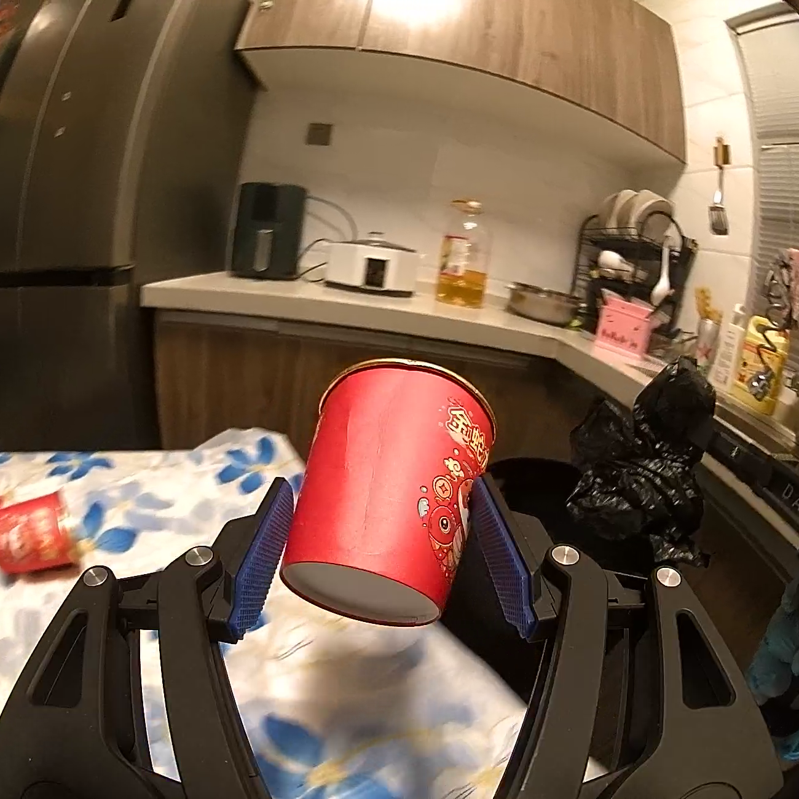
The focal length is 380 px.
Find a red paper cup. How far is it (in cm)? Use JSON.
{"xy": [387, 485], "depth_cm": 10.4}
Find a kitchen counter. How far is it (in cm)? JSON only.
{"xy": [326, 302], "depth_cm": 75.8}
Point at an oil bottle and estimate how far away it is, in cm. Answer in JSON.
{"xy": [464, 251], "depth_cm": 104.8}
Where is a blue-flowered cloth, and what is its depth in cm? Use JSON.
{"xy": [154, 492], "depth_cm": 34.1}
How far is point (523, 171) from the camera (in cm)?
115.9
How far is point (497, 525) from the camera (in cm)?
8.9
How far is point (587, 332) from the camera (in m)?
1.141
